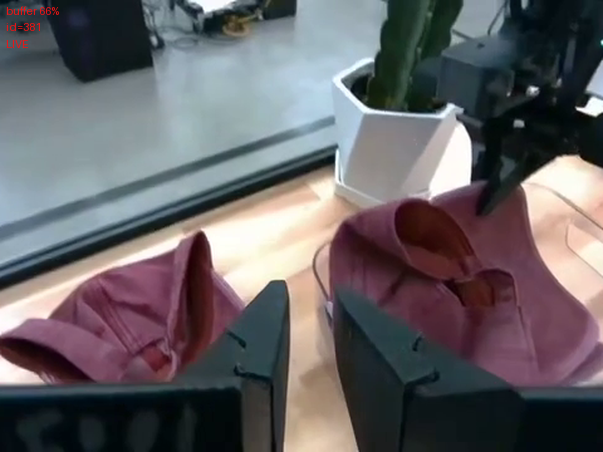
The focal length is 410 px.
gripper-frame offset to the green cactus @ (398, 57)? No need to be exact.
106 millimetres to the right, 79 millimetres up and 333 millimetres forward.
